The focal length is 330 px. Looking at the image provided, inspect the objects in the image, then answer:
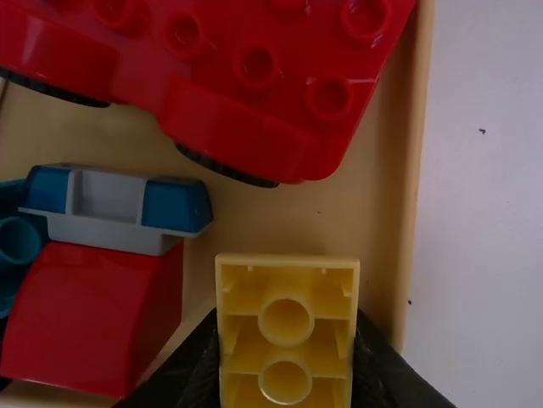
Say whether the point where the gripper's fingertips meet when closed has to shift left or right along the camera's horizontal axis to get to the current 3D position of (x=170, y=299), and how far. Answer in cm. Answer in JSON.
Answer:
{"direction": "left", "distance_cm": 3.1}

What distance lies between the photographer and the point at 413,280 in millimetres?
97

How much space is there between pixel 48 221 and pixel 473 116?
11.3 centimetres

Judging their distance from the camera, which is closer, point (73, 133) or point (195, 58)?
point (195, 58)

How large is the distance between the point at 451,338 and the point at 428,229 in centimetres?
3.5

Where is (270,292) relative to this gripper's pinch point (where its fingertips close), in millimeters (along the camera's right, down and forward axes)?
(-3, -14, -15)

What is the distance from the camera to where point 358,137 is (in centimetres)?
8.8

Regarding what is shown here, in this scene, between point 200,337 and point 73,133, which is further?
point 73,133

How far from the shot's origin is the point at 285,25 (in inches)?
2.52

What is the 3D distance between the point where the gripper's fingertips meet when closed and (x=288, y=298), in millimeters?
22

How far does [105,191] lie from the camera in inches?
3.27

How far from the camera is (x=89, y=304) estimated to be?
0.253ft

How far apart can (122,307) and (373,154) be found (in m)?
0.07

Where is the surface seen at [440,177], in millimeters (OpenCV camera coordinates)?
(45, -8, 91)

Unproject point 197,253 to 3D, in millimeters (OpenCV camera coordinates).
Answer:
(-25, 14, 100)

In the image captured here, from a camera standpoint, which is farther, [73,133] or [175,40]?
[73,133]

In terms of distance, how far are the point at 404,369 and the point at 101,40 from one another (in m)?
0.09

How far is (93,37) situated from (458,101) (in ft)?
0.29

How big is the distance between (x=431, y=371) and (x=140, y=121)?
0.377 ft

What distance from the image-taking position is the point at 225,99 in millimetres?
61

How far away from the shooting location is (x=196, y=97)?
0.06 meters

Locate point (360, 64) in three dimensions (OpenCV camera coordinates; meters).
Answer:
(0.016, -0.028, 0.065)

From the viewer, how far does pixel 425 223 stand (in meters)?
0.09

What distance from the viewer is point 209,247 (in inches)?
3.89
